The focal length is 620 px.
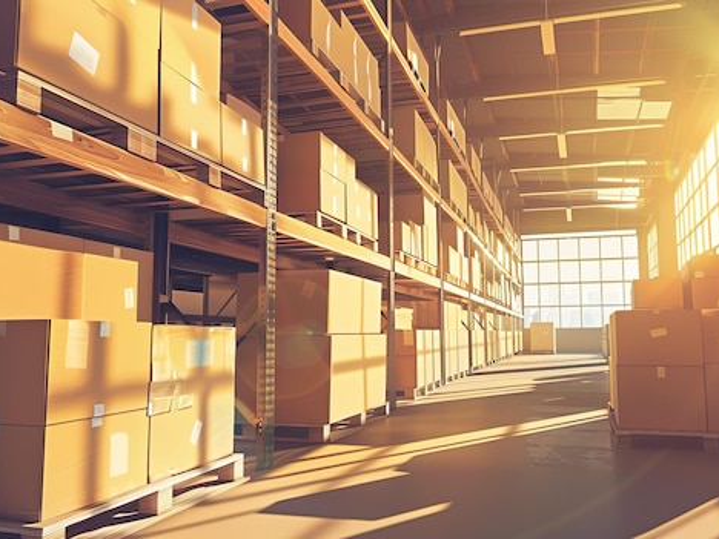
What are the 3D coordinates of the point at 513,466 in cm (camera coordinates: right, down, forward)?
(109, 139, 433)

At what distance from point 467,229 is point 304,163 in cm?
811

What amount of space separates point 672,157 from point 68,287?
59.5 ft

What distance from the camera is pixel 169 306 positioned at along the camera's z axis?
174 inches

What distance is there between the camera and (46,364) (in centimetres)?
257

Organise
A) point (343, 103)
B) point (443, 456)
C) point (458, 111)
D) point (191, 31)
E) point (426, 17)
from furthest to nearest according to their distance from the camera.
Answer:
point (458, 111) > point (426, 17) > point (343, 103) > point (443, 456) > point (191, 31)

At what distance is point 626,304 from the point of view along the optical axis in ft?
92.4

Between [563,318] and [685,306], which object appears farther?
[563,318]

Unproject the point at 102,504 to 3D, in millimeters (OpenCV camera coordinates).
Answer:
(-1140, 1043, 2780)

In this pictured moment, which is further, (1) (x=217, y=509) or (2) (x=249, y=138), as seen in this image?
(2) (x=249, y=138)

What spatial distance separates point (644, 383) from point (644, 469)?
1109 millimetres

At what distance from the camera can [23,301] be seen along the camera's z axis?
2852 mm

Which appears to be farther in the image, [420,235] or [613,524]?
[420,235]

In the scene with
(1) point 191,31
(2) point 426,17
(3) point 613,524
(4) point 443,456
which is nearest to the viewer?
(3) point 613,524

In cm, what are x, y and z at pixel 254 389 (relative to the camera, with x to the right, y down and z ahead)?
(-92, 105, 544)

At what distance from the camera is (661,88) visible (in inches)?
536

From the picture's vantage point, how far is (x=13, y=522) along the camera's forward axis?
8.16ft

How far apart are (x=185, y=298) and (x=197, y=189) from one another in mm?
5283

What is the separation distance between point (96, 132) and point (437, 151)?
754cm

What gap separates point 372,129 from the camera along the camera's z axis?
6.55 metres

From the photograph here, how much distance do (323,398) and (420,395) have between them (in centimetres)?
401

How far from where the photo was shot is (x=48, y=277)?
2989mm

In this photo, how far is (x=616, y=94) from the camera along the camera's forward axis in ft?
46.4
